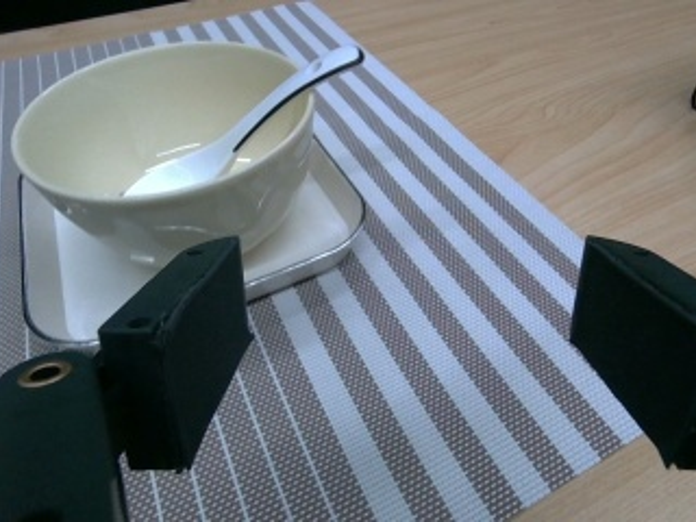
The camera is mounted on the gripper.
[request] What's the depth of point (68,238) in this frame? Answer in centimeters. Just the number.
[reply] 24.6
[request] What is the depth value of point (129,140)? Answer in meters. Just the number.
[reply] 0.244
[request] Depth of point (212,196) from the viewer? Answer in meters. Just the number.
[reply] 0.174
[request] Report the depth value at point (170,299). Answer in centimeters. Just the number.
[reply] 7.7
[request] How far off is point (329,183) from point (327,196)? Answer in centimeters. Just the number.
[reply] 0.7
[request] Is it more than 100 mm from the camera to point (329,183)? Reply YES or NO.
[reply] YES
